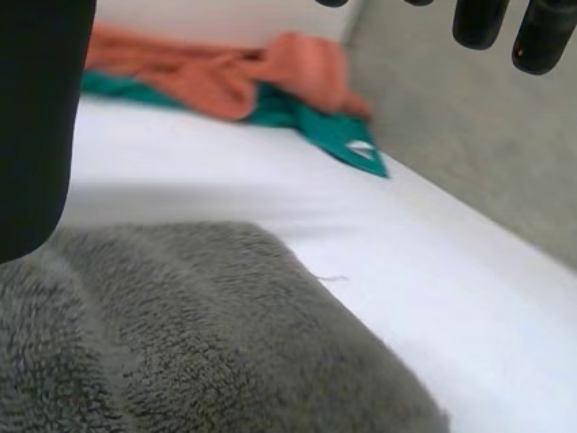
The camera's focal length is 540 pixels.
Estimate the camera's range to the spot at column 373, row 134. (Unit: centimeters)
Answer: Around 88.5 centimeters
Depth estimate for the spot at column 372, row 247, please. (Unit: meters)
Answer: Around 0.487 meters
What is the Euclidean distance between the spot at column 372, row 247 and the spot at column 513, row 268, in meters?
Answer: Around 0.192 meters
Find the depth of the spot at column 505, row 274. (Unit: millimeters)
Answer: Around 551 millimeters
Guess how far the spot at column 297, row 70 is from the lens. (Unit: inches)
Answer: Around 27.7 inches
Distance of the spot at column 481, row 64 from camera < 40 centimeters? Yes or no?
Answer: No
